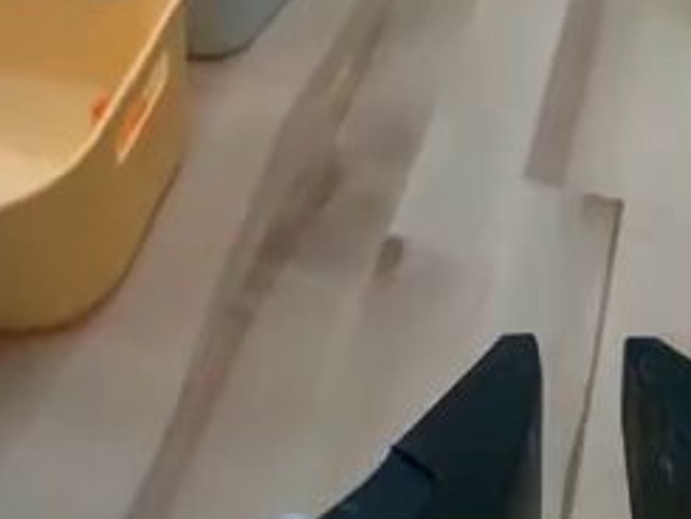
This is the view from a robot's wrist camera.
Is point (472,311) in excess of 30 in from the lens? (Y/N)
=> N.
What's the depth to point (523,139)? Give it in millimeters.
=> 382 mm.
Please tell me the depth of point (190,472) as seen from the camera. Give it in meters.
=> 0.299 m.
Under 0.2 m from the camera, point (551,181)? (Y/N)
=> N.
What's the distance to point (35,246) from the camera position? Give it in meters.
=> 0.289 m.
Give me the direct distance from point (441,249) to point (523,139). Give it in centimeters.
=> 7.0 cm.
